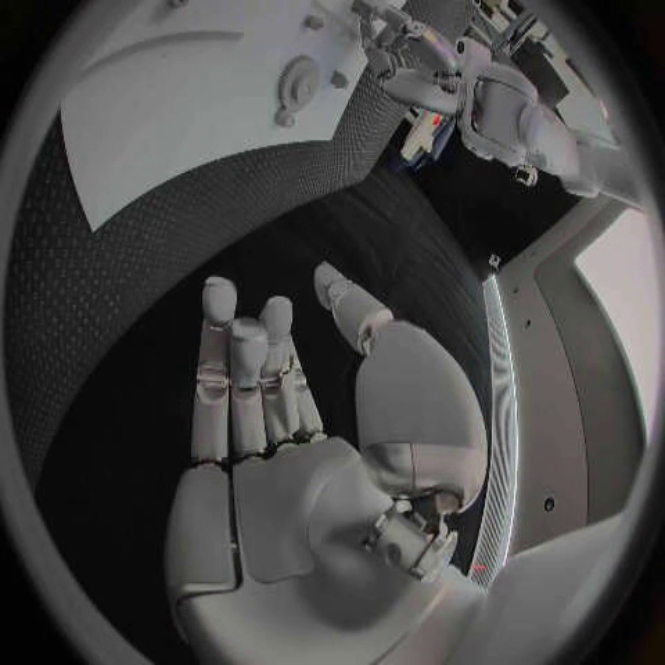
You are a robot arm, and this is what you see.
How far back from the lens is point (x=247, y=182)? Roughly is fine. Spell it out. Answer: Two hundred twenty-three millimetres
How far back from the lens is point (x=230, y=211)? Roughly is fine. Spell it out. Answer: Two hundred thirty-six millimetres
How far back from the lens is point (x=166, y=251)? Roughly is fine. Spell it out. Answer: One hundred seventy-five millimetres
